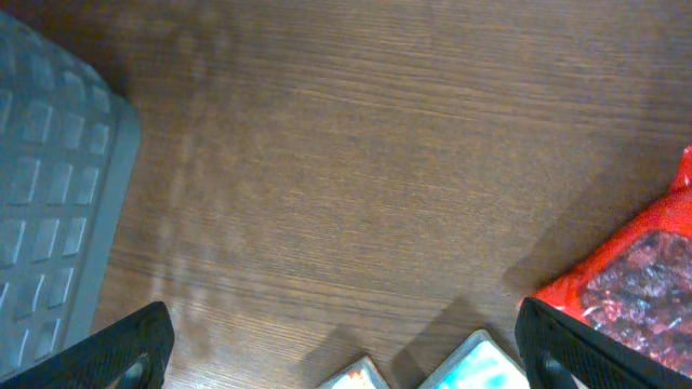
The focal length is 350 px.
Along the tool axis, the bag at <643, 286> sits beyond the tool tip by 4 inches.
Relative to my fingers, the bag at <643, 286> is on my right.
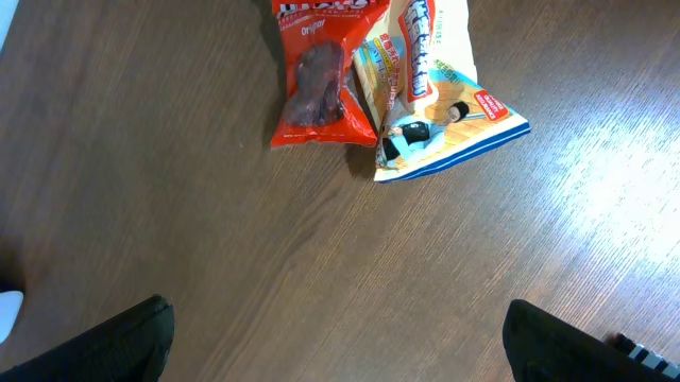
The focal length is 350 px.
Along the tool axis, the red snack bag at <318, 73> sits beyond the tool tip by 10 inches.
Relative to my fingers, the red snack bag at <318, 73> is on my left.
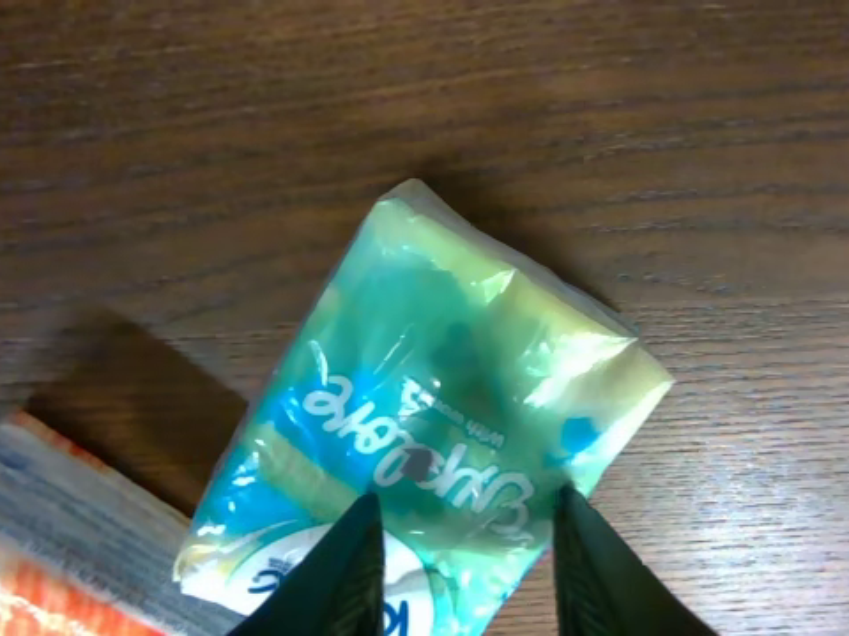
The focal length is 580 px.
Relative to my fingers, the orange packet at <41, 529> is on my left.
